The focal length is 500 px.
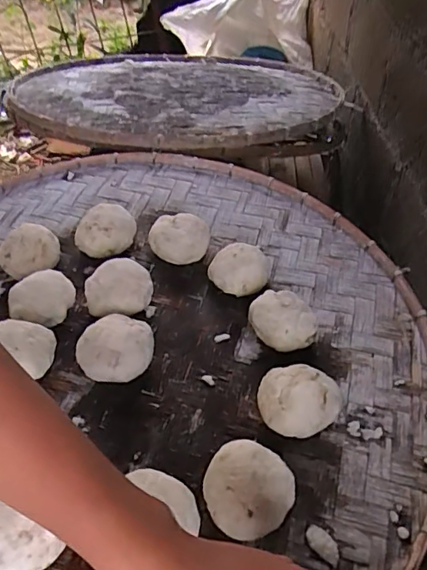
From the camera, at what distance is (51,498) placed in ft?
0.980

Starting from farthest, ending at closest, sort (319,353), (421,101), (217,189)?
(421,101)
(217,189)
(319,353)

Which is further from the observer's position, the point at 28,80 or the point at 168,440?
the point at 28,80

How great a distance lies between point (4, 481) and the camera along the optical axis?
0.309 m

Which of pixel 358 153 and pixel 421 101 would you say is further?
pixel 358 153

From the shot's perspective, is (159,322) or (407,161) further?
(407,161)

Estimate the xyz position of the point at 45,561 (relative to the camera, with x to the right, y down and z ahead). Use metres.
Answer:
(-0.133, 0.217, 0.399)

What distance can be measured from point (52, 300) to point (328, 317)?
327 mm

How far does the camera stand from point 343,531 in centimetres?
44.6

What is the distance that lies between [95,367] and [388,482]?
0.310 m

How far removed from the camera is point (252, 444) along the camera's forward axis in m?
0.453

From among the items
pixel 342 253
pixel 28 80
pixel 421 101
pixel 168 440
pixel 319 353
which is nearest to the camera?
pixel 168 440

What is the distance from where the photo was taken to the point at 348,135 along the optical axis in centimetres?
115.7

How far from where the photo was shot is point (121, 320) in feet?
1.773

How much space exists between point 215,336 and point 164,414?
0.379ft

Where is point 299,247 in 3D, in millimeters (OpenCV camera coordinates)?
(119, -52, 688)

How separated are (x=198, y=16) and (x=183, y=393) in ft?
3.753

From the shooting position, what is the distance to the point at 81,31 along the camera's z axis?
1.831m

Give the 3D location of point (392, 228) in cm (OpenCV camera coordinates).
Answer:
(36.0, -11.4, 99.5)

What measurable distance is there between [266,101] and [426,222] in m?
0.395

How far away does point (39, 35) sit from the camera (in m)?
1.958

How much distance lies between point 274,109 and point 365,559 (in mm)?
759

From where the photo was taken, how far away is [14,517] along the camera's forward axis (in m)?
0.401
